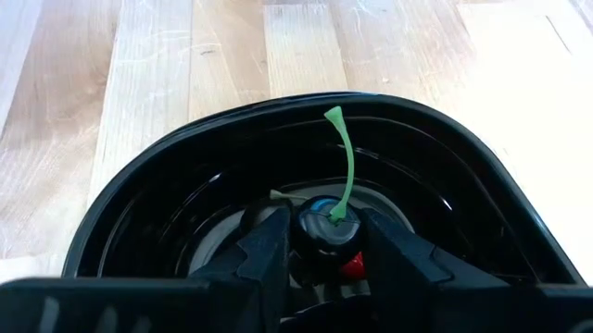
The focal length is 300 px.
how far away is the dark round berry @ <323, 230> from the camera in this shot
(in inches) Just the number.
4.3

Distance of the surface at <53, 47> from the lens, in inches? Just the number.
6.9

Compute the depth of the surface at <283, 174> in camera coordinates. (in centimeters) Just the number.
13.7

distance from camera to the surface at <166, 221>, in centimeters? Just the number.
11.8

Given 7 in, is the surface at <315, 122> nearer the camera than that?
Yes.

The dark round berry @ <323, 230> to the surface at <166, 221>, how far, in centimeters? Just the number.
6.2

